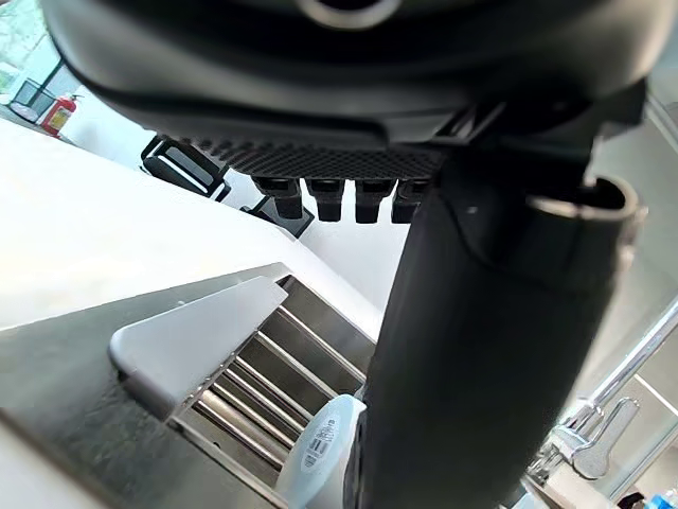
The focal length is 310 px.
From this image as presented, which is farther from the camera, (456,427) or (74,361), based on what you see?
(74,361)

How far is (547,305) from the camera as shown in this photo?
4.6 cm

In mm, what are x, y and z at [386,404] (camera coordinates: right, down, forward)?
(7, 28, 66)

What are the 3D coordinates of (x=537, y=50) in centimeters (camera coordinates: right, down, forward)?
(2.2, -2.7, 3.9)

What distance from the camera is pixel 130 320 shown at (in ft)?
0.365

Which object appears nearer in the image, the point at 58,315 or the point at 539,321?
the point at 539,321

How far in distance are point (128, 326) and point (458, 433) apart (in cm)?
10.4

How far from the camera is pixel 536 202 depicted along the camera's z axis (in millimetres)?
43

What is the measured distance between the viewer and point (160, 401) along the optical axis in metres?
0.089

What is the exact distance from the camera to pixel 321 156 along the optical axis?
0.075 meters

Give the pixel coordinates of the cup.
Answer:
(319, 457)

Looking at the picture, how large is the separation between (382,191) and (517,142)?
7.9cm

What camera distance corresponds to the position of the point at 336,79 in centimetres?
4.3

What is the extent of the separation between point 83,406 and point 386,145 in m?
0.089

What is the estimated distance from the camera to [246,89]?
4.5 centimetres

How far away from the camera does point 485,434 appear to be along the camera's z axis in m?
0.056

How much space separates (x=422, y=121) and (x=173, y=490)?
0.308 ft

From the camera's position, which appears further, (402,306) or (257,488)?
(257,488)
